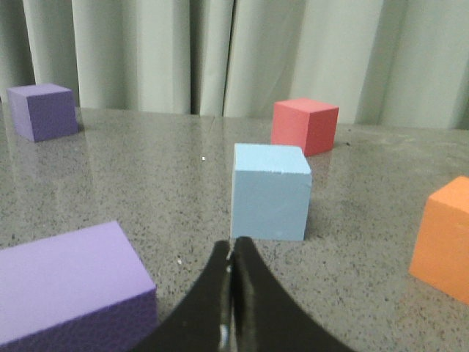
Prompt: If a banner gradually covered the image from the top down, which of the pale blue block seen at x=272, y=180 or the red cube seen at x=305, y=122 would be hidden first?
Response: the red cube

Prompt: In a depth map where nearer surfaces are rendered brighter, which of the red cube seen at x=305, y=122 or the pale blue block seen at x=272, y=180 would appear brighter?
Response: the pale blue block

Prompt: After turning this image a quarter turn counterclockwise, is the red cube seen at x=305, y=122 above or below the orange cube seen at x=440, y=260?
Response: below

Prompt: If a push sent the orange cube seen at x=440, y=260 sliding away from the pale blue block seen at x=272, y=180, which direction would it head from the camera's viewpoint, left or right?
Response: right

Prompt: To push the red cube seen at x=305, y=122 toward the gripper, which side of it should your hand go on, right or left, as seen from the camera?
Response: right

